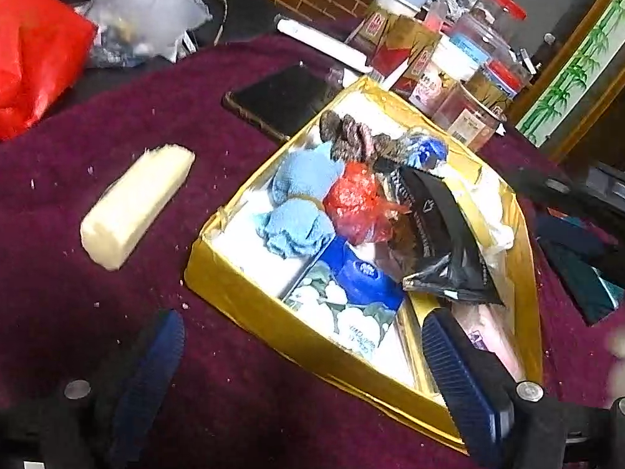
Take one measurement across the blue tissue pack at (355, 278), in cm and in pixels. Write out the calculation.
Actual span ≈ 5.4 cm
Edge pixels: (323, 252), (396, 311)
Span in pixels = √((396 - 323)² + (311 - 252)²) = 94 px
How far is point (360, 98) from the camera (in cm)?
39.2
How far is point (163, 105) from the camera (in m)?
0.267
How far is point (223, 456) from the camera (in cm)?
13.4
